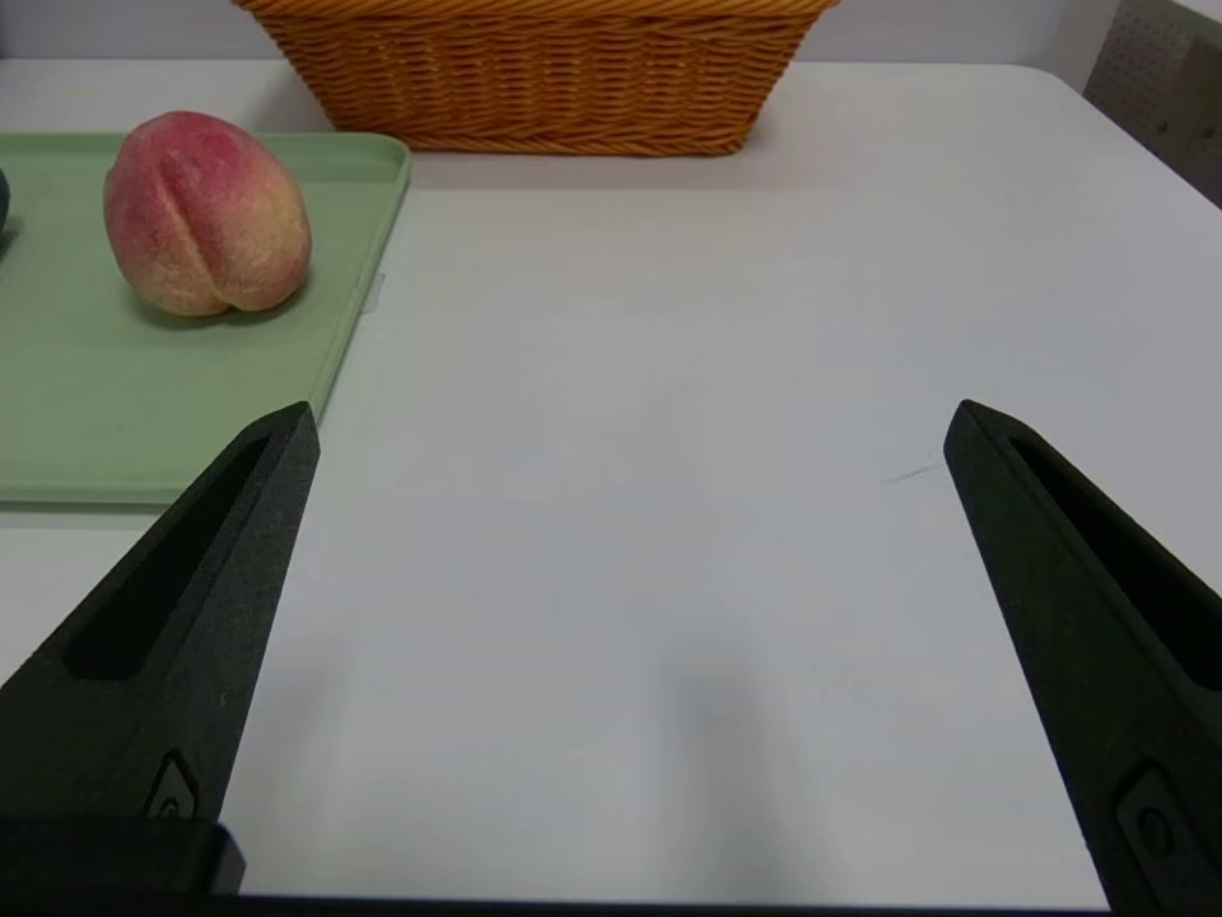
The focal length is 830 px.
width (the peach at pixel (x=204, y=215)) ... 3 in
